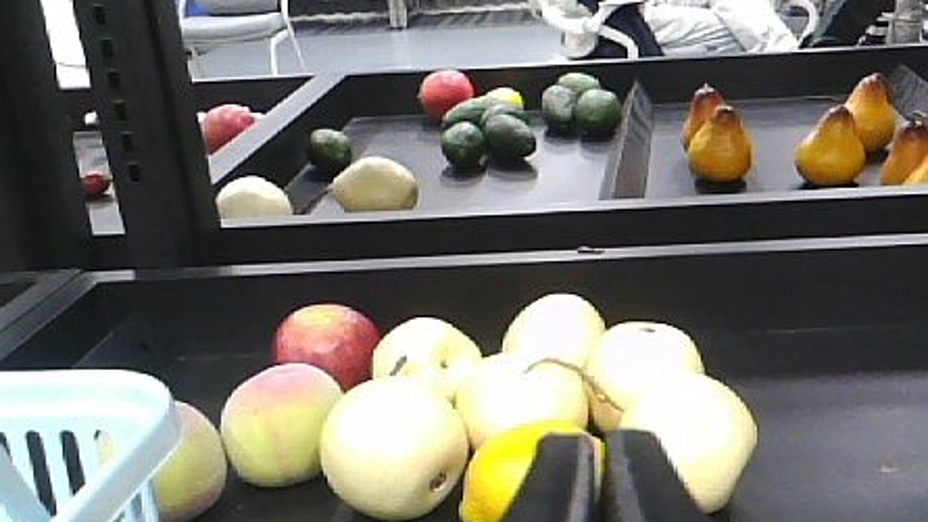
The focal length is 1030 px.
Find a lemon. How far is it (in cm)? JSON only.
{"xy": [495, 475], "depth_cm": 56.3}
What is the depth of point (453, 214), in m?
0.92
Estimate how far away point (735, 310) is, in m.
0.83
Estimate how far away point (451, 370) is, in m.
0.69
